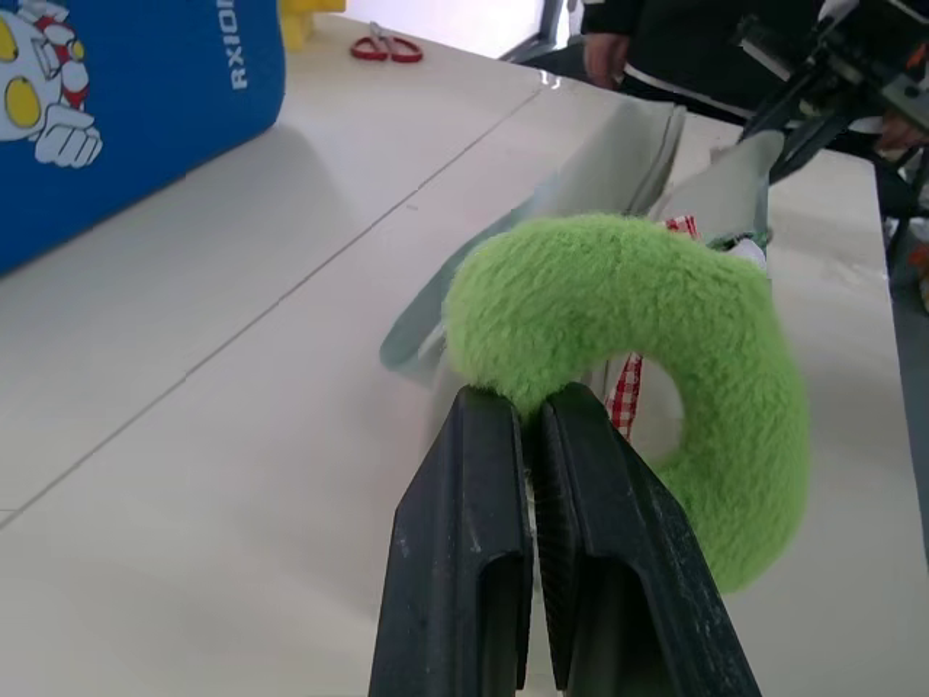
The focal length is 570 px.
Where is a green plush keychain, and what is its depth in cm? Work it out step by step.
Location: (653, 350)
Edge pixels: (503, 233), (807, 485)
Span in the image = √((807 − 503)² + (485 − 233)²) = 395 px
Physical span ≈ 6.0 cm
Distance = focal length × physical span ÷ span in the image = 570 × 6.0 ÷ 395 = 8.7 cm
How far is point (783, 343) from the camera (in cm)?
8.5
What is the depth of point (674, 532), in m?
0.06
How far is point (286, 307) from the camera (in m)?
0.36
